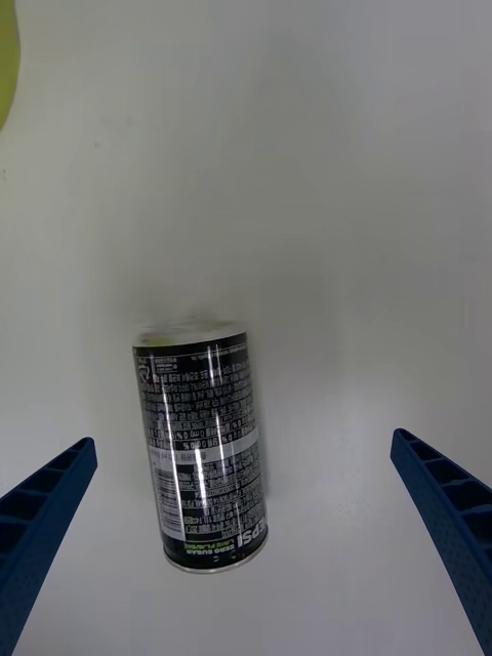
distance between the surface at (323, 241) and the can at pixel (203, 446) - 11.2 cm
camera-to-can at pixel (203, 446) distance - 16.6 cm
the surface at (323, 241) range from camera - 19.9 cm
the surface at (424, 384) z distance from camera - 19.9 cm
